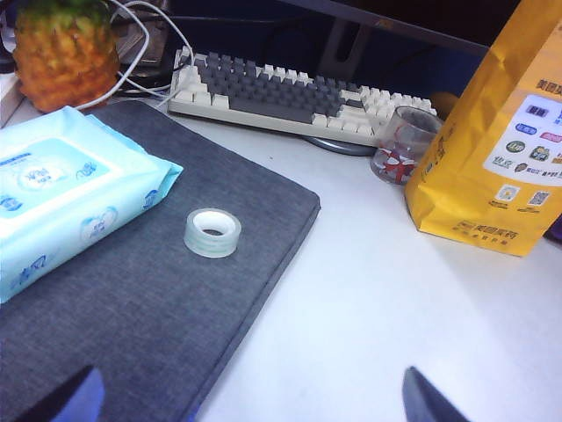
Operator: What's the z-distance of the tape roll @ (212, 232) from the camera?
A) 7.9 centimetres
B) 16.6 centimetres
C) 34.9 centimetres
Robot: C) 34.9 centimetres
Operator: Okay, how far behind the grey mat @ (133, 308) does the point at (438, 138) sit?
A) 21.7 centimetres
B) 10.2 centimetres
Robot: A) 21.7 centimetres
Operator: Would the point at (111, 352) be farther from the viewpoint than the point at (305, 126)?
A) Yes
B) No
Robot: B) No
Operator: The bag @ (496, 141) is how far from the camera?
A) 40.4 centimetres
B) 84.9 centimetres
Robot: A) 40.4 centimetres
